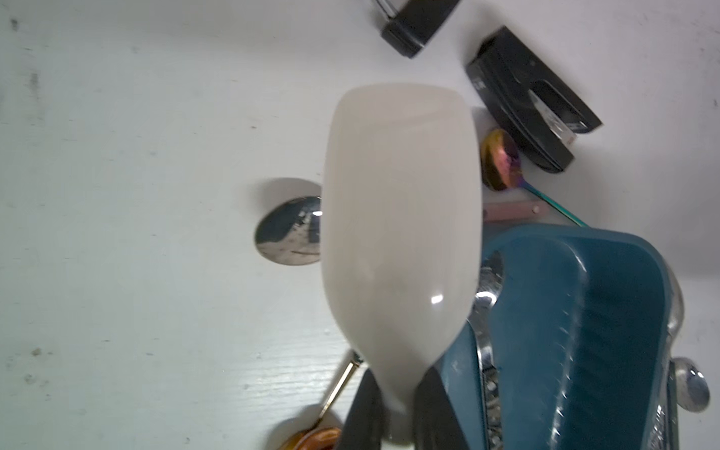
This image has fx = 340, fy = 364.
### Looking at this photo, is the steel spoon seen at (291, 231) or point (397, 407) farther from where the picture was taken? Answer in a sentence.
Comparing the steel spoon seen at (291, 231) with point (397, 407), the object at greater depth is the steel spoon seen at (291, 231).

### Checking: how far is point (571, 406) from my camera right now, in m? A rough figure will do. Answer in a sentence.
From the lens, point (571, 406) is about 0.28 m away.

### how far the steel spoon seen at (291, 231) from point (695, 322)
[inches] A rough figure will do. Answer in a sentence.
Measured point to point, the steel spoon seen at (291, 231) and point (695, 322) are 15 in apart.

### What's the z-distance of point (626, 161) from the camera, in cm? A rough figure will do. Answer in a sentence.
The camera sees point (626, 161) at a depth of 26 cm.

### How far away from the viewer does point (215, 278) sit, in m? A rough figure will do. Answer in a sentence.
The distance from the camera to point (215, 278) is 0.23 m.

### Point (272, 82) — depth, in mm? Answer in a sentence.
In this image, the depth of point (272, 82) is roughly 214 mm.

